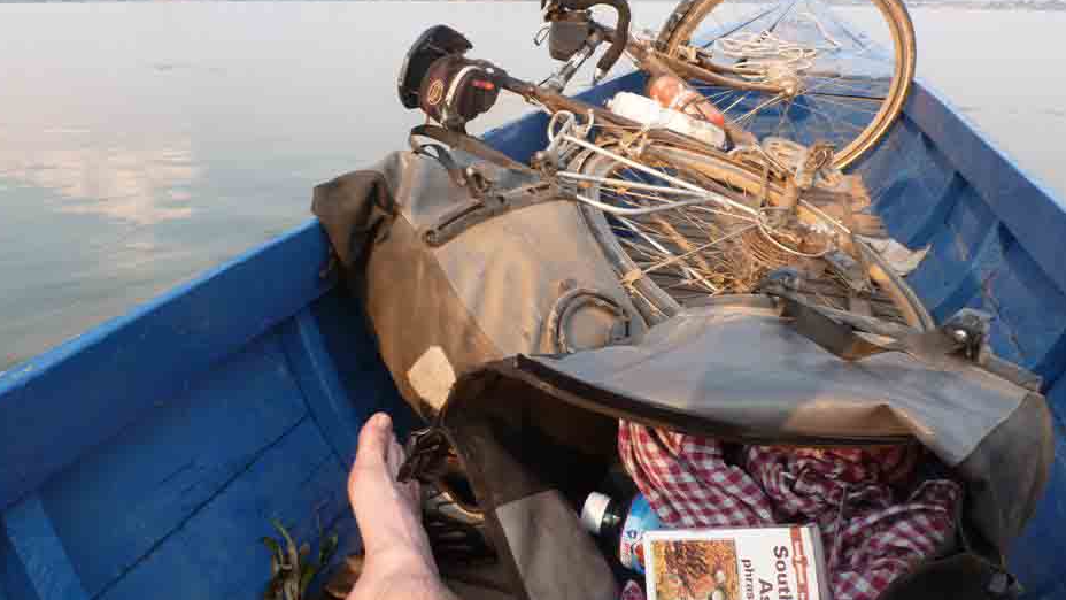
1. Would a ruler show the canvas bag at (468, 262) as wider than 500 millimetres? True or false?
false
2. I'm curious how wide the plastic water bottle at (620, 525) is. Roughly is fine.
around 55 millimetres
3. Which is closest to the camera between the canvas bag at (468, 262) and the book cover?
the book cover
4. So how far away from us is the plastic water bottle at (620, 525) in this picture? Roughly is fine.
around 763 millimetres
